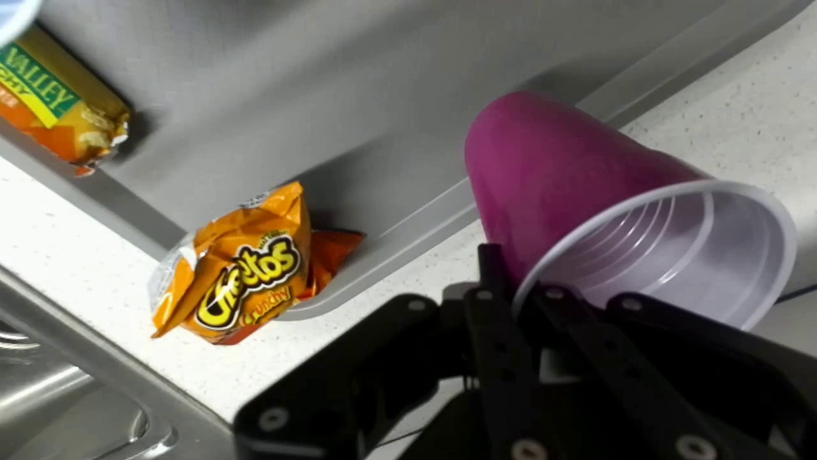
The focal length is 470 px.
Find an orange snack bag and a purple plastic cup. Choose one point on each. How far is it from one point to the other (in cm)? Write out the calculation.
Orange snack bag: pixel (256, 264), depth ≈ 23.1 cm
Purple plastic cup: pixel (662, 238), depth ≈ 17.9 cm
Offset in the image plane ≈ 17.2 cm
Depth offset = 23.1 - 17.9 = 5.2 cm
Total distance = √(offset in the image plane² + depth offset²) = √(17.2² + 5.2²) = 18.0 cm
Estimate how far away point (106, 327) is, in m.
0.337
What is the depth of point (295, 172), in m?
0.272
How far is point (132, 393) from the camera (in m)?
0.370
